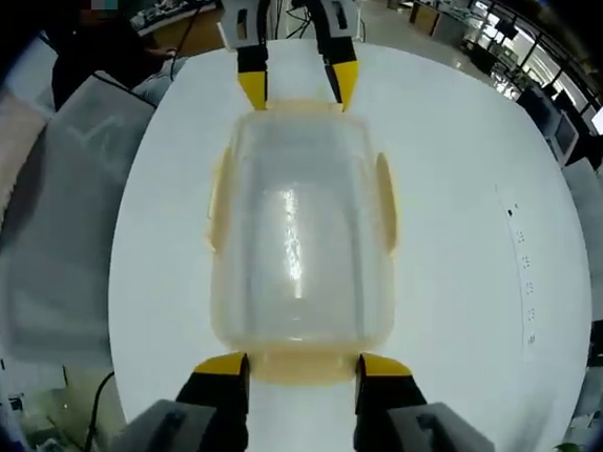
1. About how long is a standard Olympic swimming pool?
A standard Olympic swimming pool is 50 metres long.
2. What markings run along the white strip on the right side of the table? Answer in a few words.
A row of small dark marks
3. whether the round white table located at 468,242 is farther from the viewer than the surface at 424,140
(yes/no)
no
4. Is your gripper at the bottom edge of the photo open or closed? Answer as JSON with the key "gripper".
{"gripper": "open"}
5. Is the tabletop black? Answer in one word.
No
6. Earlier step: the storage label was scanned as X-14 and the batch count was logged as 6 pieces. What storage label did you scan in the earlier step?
The storage label scanned earlier was X-14.
